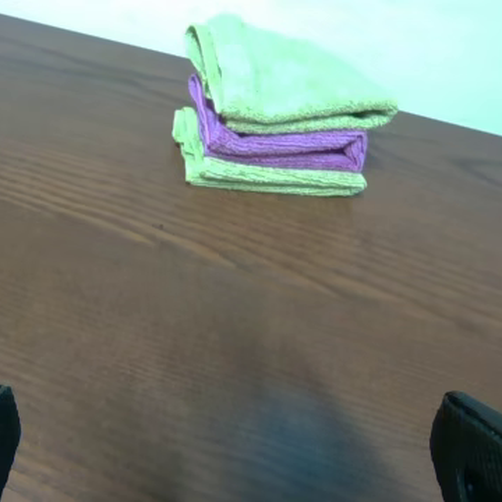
How far is the green cloth located at <282, 88> from where the fingertips are?
about 12.0 inches
If the gripper were to line up with the purple cloth located at <328, 151>, would it shift left or right?
right
In the approach direction, what's the distance between the fingertips and the purple cloth located at <328, 151>?
about 12.0 inches
